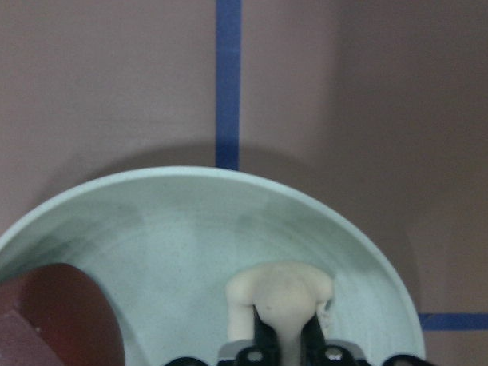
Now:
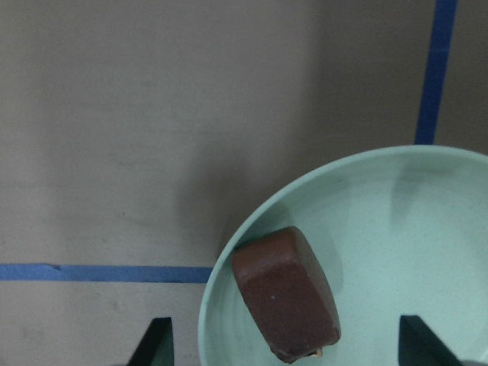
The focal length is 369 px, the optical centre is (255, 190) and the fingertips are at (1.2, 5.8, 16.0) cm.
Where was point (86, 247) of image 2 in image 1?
out of view
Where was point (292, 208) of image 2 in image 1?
[68, 240]
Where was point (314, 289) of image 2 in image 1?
[46, 346]
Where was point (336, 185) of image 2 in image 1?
[118, 212]
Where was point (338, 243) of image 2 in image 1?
[138, 280]
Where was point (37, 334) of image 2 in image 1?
out of view
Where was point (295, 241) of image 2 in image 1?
[30, 285]
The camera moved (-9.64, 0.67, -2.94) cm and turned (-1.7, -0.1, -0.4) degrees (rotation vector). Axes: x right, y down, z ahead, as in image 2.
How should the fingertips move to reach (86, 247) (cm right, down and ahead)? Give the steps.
Same point in image 1: out of view, so can't triangulate
Depth by eye ≈ 19.8 cm
Right of the camera = (x − centre x) × depth / focal length = (86 − 255) × 19.8 / 369 = -9.1 cm
Down from the camera = (y − centre y) × depth / focal length = (247 − 190) × 19.8 / 369 = 3.1 cm
From the fingertips = (right, down, depth) − fingertips = (-9.1, 3.1, 19.8) − (1.2, 5.8, 16.0) = (-10.3, -2.7, 3.8) cm
Is that point where the fingertips would close? no
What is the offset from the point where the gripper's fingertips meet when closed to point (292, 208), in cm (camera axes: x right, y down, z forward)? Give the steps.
Same point in image 1: (68, 240)
Lens distortion: small
Corrected for the turn = (68, 240) rotated by (1.7, 0.1, 0.4) degrees = (69, 228)
Shift in x = 69 − 292 = -223 px
Pixels from centre = 69 − 255 = -186 px
Depth = (focal length × move right − pixels from centre × move ahead) / shift = (369 × (-9.64) − (-186) × (-2.94)) / (-223) = (-3557.16 − 546.84) / (-223) = -4104 / (-223) = 18.4 cm
Right of the camera = (x − centre x) × depth / focal length = (292 − 255) × 18.4 / 369 = 1.8 cm
Down from the camera = (y − centre y) × depth / focal length = (208 − 190) × 18.4 / 369 = 0.9 cm
From the fingertips = (right, down, depth) − fingertips = (1.8, 0.9, 18.4) − (1.2, 5.8, 16.0) = (0.6, -4.9, 2.4) cm
Is that point where the fingertips would close? no
